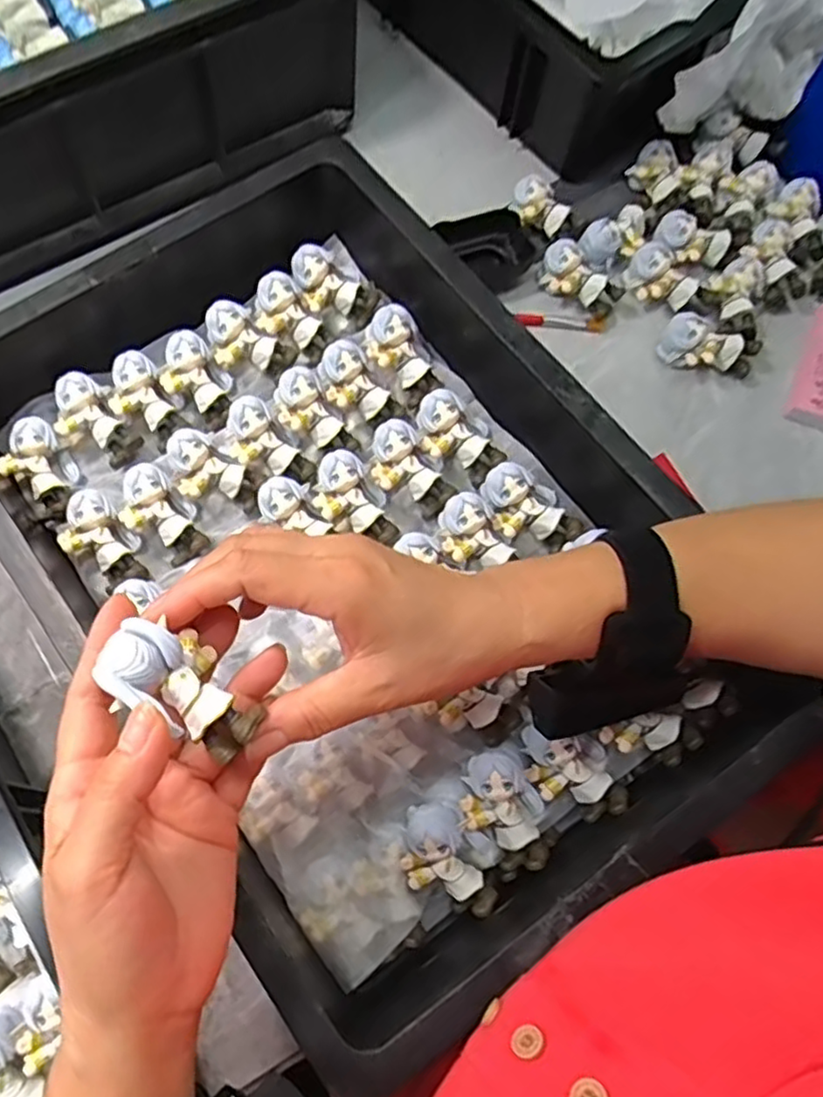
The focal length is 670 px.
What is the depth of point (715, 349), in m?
0.454
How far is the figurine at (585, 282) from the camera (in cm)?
48.8
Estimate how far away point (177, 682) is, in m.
0.234
